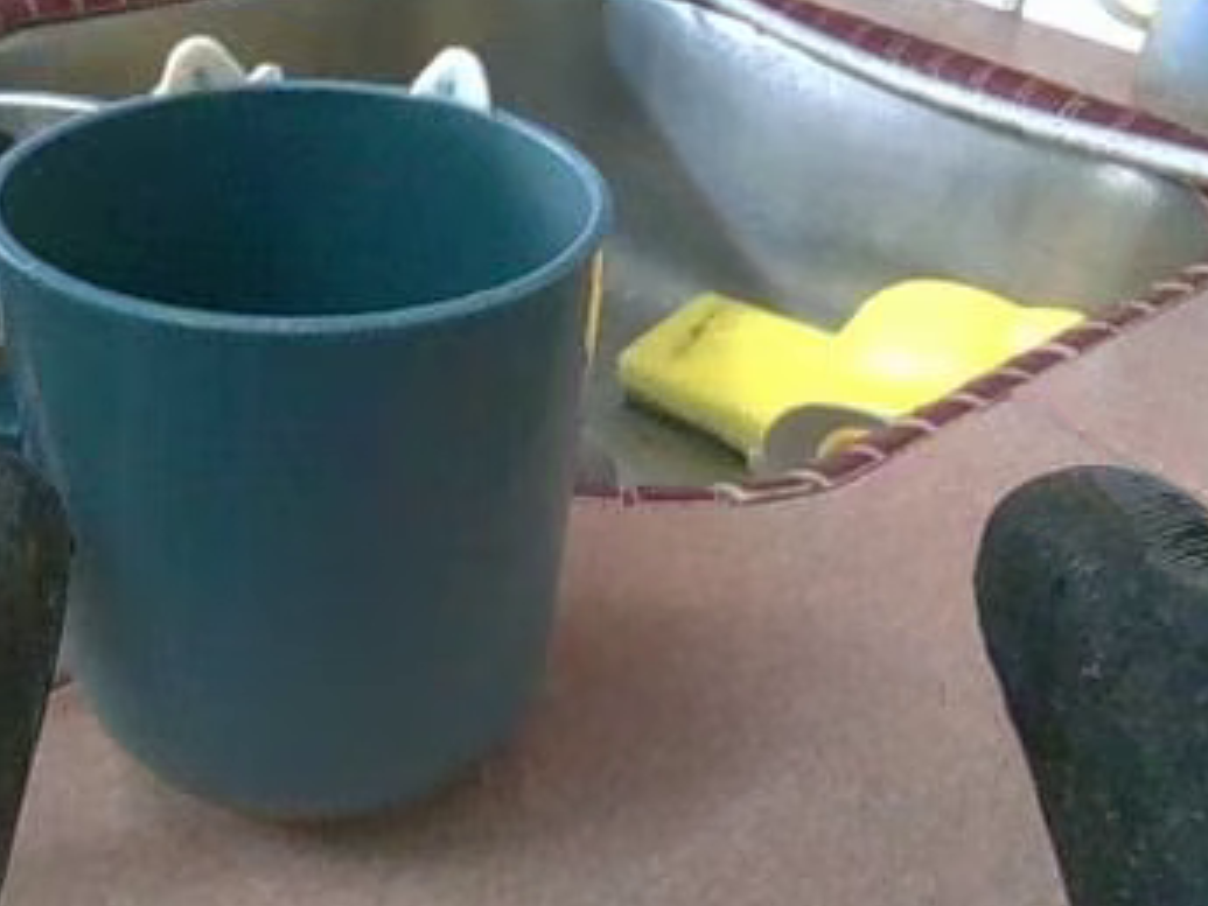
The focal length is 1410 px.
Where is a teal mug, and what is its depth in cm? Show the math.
Position in the image: (390, 250)
Endpoints: (80, 120), (538, 676)
Size in pixels = √((538 − 80)² + (676 − 120)²) = 720 px
Physical size ≈ 10.8 cm
Depth = focal length × physical size ÷ size in pixels = 1410 × 10.8 ÷ 720 = 21.2 cm
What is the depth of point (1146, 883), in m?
0.077
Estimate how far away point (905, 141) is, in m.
0.548
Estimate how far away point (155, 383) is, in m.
0.159
